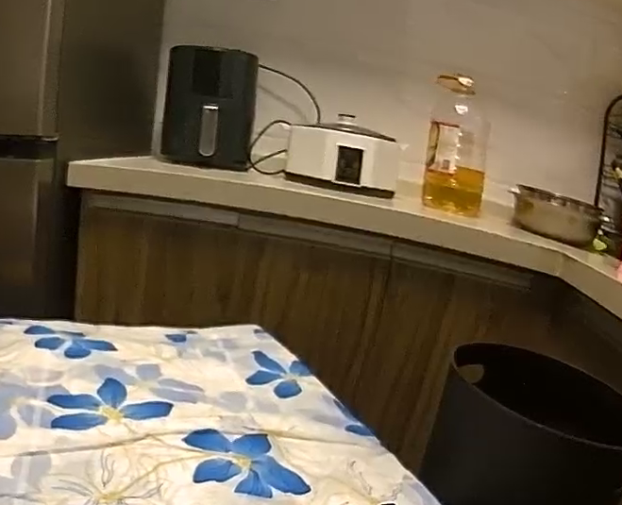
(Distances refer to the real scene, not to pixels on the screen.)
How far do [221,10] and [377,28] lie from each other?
438mm

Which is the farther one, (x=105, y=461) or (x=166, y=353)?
(x=166, y=353)

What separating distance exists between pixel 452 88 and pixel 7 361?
4.060 feet

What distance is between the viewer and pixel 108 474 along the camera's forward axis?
350 millimetres

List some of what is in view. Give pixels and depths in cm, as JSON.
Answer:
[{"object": "black round bin", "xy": [539, 440], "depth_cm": 42.1}]

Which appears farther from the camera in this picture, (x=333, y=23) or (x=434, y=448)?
(x=333, y=23)

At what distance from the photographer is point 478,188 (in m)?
1.410

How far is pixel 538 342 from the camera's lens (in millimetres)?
1111

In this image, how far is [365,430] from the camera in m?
0.536

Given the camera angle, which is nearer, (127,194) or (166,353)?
(166,353)

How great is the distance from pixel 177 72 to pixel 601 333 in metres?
1.084

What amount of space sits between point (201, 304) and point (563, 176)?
1.164 metres

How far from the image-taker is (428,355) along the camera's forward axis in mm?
1124

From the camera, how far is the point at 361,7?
1.549 m

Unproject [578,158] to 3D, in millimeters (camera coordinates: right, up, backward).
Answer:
(826, 309, -1604)

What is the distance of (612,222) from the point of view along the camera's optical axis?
1451 millimetres

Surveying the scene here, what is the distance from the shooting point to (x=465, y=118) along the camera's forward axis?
1376 mm

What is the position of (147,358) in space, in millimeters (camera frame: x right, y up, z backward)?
(-171, -111, -582)
